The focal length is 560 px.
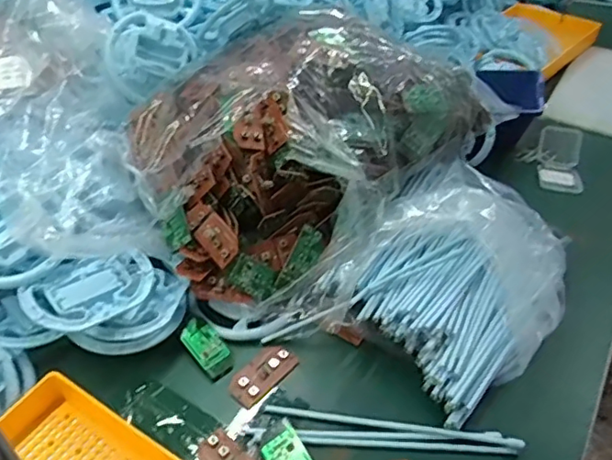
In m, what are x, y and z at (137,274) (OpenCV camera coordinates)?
(-0.148, 0.038, 0.483)

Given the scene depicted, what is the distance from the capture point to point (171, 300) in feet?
1.585

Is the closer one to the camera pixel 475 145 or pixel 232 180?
pixel 232 180

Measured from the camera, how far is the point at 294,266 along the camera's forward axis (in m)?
0.506

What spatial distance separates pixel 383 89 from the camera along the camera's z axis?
53.8cm

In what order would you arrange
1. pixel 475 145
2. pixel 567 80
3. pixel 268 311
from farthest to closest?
pixel 567 80 → pixel 475 145 → pixel 268 311

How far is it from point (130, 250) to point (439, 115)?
1.070 ft

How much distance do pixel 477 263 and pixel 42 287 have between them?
14.98 inches

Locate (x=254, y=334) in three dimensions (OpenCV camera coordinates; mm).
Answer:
(-45, 90, 491)

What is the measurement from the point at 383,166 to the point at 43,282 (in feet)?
1.050

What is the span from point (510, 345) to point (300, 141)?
0.791ft

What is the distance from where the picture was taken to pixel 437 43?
785mm

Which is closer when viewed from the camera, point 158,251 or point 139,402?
point 139,402

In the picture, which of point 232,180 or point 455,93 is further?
point 455,93

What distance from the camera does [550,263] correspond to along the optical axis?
541 mm

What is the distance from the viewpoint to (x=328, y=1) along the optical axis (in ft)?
2.420

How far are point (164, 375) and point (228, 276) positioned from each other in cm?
9.8

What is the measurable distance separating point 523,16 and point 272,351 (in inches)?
27.91

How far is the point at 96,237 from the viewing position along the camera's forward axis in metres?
0.488

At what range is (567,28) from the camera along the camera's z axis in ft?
2.959

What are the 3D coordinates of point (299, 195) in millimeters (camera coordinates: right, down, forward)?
(-6, -33, 517)

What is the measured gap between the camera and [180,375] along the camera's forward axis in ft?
1.559

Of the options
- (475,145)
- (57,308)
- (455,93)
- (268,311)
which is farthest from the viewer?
(475,145)
